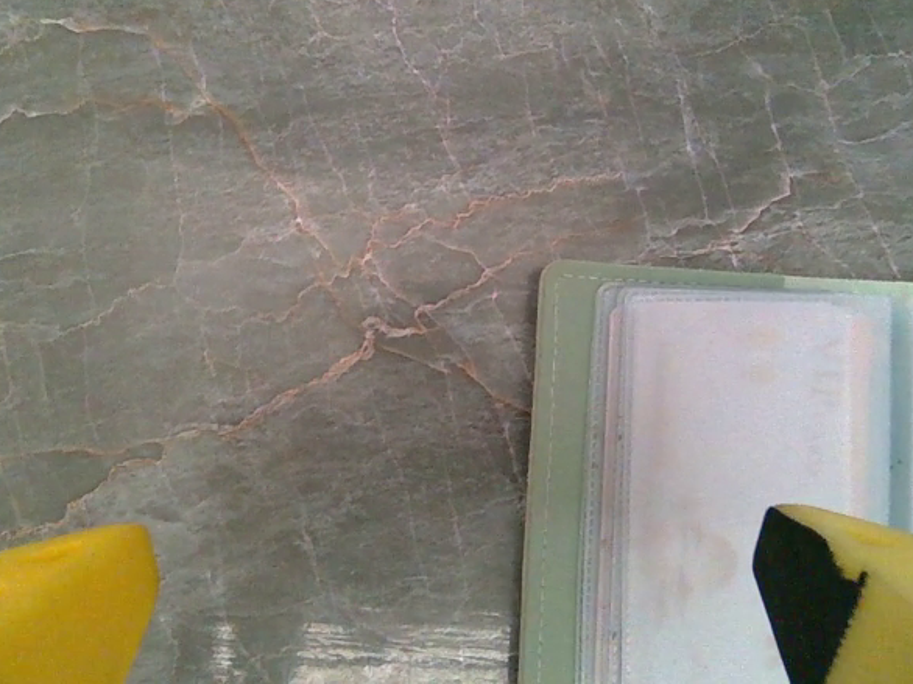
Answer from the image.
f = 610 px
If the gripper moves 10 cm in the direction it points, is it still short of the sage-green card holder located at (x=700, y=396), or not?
No
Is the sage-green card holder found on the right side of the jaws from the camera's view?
Yes
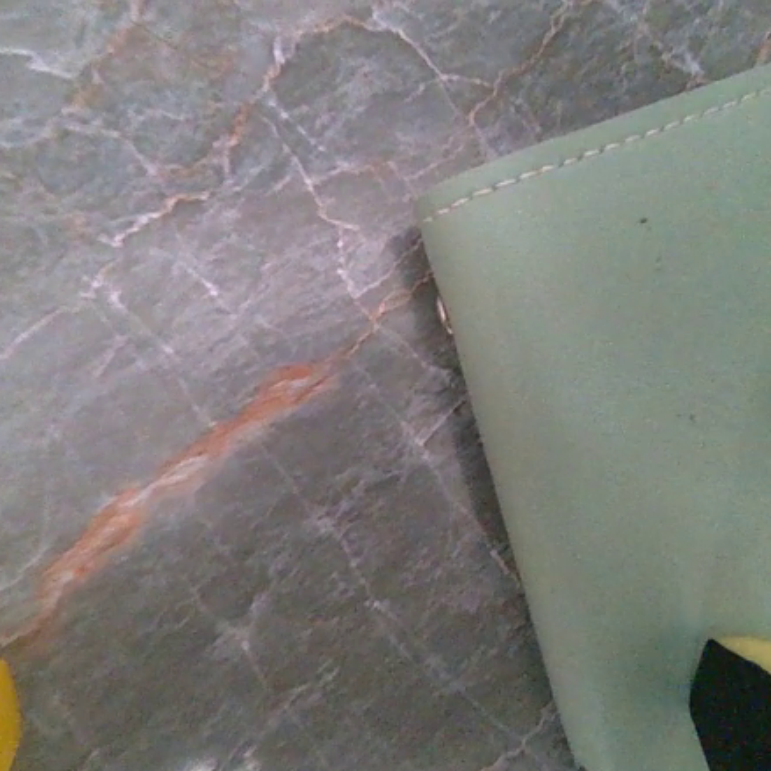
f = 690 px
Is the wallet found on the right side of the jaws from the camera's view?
Yes
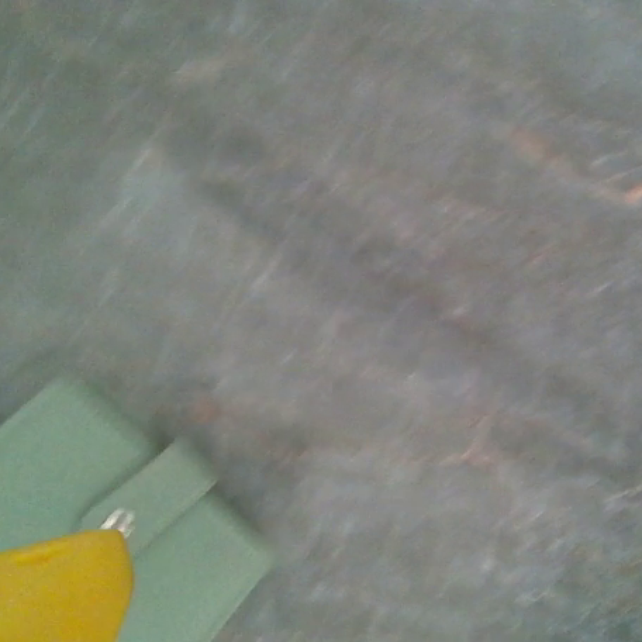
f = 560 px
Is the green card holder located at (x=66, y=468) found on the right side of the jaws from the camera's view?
No
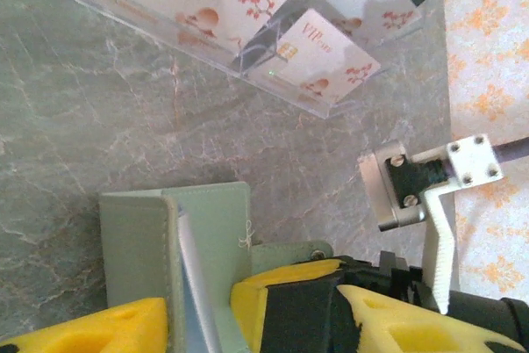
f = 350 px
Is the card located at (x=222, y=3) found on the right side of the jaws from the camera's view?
No
